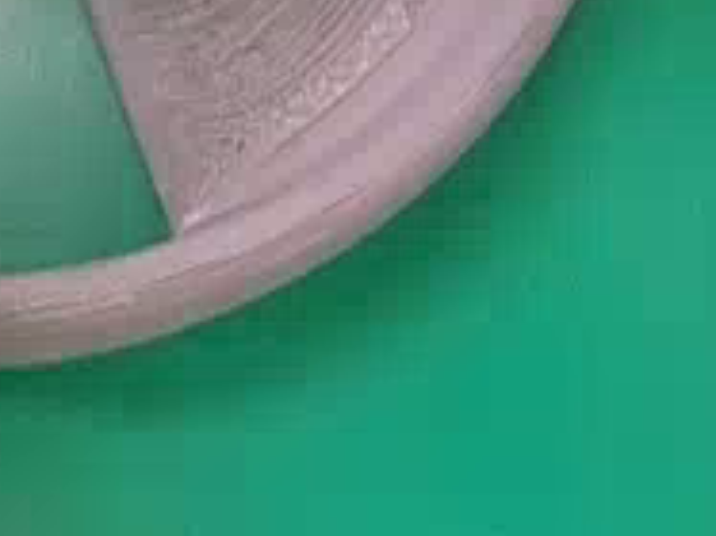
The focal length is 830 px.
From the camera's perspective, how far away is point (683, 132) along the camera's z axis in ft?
0.838

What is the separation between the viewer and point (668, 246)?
25.1 cm

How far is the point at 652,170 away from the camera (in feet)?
0.829

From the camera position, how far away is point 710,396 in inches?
9.84

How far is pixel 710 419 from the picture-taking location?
249mm

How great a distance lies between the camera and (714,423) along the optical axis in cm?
24.9

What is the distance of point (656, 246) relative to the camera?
251 mm

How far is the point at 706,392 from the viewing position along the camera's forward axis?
250 mm

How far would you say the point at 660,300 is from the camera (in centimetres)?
25.0
